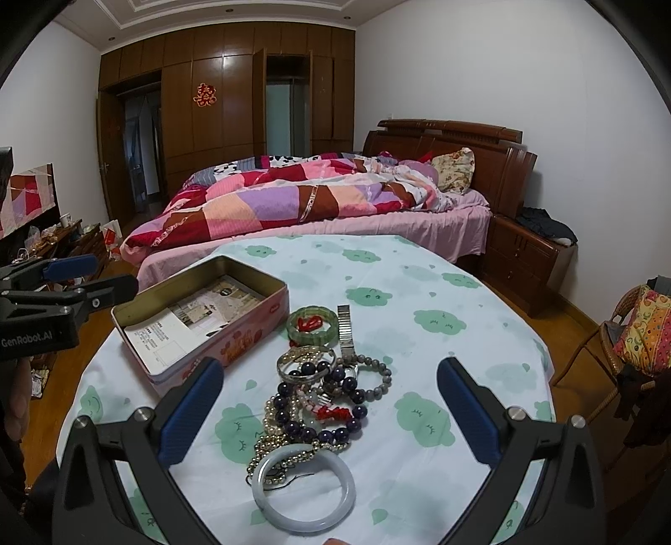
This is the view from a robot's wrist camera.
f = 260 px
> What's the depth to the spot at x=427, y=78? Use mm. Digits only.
1721
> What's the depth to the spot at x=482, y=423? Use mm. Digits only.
63
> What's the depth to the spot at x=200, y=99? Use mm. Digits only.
2210
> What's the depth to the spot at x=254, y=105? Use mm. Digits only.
2518
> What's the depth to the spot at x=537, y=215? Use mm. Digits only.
1188
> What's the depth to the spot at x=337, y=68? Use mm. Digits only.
2570
